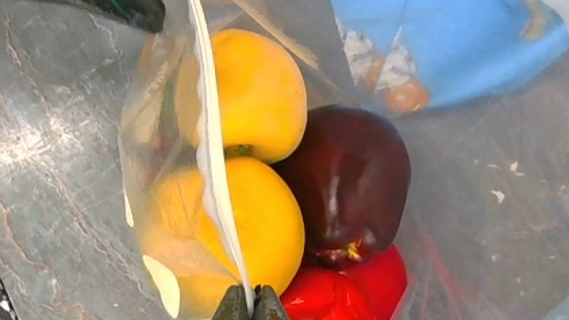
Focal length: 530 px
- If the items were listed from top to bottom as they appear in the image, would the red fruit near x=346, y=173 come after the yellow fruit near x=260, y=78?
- yes
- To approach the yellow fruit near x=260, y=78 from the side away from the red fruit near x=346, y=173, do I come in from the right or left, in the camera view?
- left
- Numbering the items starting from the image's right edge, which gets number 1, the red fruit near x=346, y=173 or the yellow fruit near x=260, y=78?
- the red fruit
